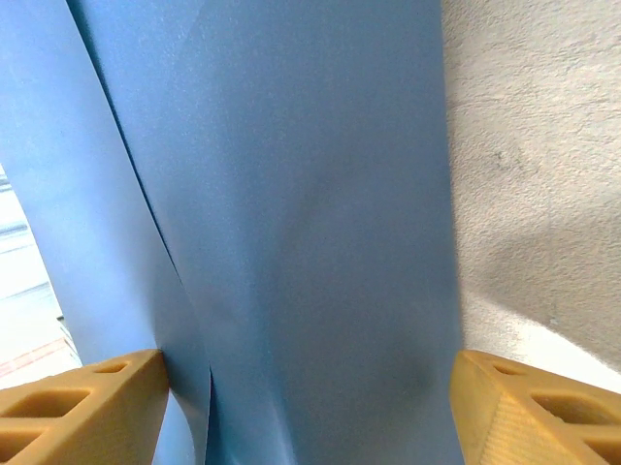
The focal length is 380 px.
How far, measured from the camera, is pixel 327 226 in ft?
0.236

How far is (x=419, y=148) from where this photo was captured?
0.085 m

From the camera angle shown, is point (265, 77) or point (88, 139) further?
point (88, 139)

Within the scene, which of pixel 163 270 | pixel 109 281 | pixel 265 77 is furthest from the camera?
pixel 109 281

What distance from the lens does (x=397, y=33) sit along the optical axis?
2.95 inches

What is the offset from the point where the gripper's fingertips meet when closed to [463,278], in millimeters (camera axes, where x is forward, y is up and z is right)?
(15, 20, 43)

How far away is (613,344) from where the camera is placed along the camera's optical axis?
3.46 inches

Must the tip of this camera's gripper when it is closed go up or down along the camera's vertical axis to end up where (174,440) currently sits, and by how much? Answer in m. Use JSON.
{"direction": "down", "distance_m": 0.027}

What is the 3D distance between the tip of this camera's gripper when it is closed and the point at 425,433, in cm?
3.7

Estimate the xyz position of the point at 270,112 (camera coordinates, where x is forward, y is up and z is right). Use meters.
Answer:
(0.062, 0.019, -0.006)

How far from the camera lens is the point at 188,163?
2.55 inches

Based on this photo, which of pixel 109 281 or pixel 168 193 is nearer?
pixel 168 193

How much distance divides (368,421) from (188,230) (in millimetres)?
59

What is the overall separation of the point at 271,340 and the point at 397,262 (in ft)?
0.111

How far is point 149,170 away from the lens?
73mm

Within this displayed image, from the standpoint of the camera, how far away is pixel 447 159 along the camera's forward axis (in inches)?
3.66

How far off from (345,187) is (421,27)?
39mm

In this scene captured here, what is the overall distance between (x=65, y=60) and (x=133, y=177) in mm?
30

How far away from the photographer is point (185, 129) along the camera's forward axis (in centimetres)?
6.3

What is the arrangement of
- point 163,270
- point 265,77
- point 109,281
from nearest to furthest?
point 265,77 < point 163,270 < point 109,281

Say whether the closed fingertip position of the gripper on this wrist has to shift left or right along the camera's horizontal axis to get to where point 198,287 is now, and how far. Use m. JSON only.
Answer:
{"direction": "left", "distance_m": 0.022}

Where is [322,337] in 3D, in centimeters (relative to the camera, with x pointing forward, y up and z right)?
(7.5, -2.1, 0.3)

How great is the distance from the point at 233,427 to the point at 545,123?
0.316 feet

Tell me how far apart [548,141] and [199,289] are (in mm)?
81

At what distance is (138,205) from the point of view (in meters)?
0.081

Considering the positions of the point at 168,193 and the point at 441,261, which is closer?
the point at 168,193

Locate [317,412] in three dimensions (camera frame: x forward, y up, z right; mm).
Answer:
(78, -37, 2)
